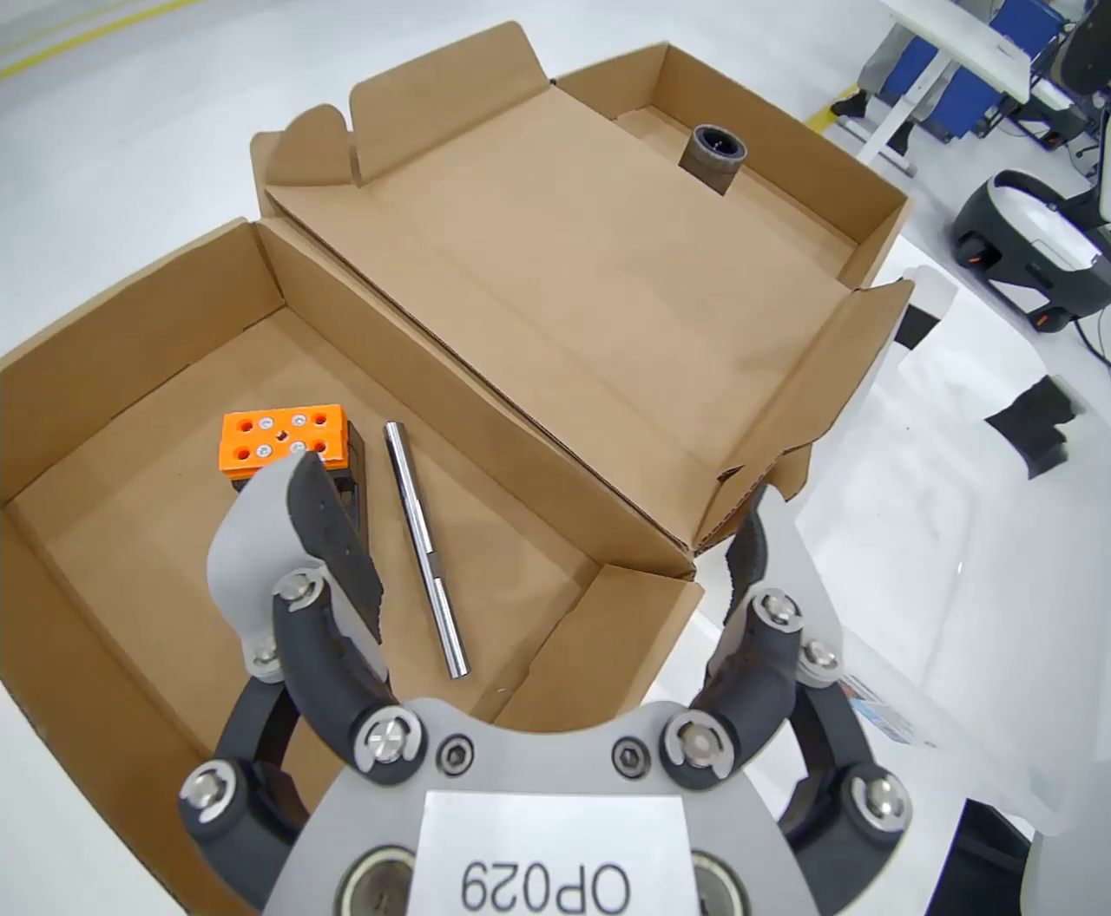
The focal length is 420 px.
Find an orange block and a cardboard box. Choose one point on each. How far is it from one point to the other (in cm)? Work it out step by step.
Orange block: at (256, 437), depth ≈ 20.0 cm
Cardboard box: at (595, 344), depth ≈ 25.6 cm
Difference in the image plane ≈ 18.5 cm
Depth difference = 25.6 - 20.0 = 5.6 cm
Distance = √(difference in the image plane² + depth difference²) = √(18.5² + 5.6²) = 19.3 cm
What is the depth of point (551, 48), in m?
1.807
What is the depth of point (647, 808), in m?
0.052
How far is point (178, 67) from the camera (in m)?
1.381
